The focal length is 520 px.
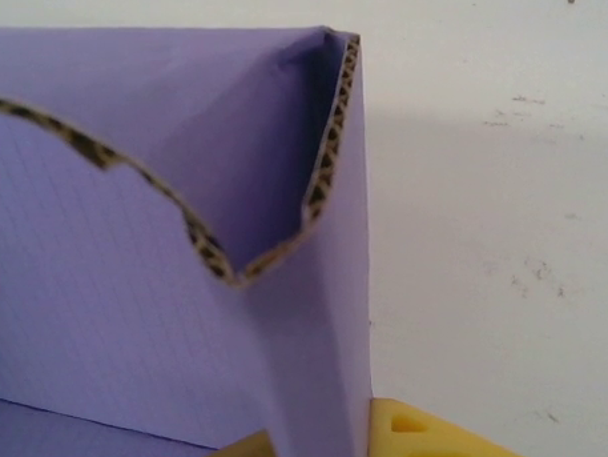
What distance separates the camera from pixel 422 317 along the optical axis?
283mm

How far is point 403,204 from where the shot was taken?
32.4 centimetres

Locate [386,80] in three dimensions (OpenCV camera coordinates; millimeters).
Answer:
(62, -110, 385)

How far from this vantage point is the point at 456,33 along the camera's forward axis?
0.40 metres

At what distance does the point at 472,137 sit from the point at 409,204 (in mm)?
70

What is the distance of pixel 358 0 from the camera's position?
1.445 feet

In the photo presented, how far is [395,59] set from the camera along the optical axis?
39.6 cm

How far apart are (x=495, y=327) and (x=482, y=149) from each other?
0.406 feet

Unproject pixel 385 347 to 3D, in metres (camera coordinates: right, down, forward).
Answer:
(0.044, 0.064, 0.278)

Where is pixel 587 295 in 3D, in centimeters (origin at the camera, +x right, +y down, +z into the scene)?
(15.5, 3.6, 27.5)

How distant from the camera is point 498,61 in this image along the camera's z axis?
1.240 feet

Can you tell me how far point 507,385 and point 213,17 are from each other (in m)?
0.38

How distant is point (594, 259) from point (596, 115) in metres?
0.11

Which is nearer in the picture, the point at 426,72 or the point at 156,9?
the point at 426,72

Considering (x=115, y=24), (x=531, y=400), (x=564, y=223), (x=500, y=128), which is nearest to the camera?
(x=531, y=400)

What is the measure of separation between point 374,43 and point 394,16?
1.38 inches

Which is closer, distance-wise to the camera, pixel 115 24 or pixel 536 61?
pixel 536 61

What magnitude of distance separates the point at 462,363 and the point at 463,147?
0.483ft

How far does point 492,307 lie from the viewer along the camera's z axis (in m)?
0.28

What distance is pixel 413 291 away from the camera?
0.961 feet

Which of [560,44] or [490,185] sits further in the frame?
[560,44]

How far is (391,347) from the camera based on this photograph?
27.7cm

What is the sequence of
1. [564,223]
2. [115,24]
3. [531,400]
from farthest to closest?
1. [115,24]
2. [564,223]
3. [531,400]
